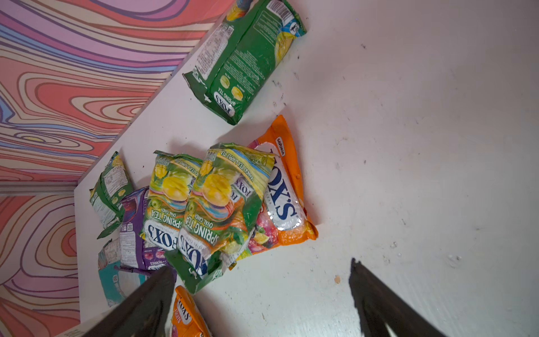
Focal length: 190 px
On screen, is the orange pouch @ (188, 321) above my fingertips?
no
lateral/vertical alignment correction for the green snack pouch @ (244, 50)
2.3 cm left, 10.5 cm up
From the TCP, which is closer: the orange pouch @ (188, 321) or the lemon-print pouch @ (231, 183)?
the lemon-print pouch
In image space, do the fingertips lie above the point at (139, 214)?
no
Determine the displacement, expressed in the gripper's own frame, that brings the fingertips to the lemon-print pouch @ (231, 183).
3.4 cm left, 2.1 cm down, 12.0 cm forward
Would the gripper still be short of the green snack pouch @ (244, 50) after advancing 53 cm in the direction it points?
no
